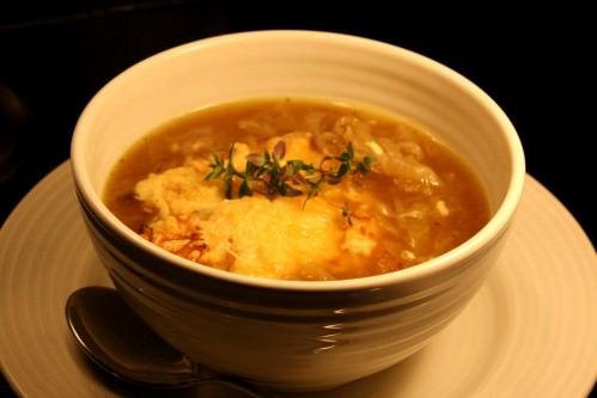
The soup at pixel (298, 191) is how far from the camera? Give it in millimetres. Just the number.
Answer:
411
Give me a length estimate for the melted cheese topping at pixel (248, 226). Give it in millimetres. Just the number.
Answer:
80
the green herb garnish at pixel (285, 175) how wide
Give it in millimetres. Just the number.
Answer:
19
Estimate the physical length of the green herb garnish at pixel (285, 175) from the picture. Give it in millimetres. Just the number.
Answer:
59
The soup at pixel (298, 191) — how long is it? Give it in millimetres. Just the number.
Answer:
136
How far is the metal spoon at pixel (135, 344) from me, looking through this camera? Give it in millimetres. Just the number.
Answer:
391
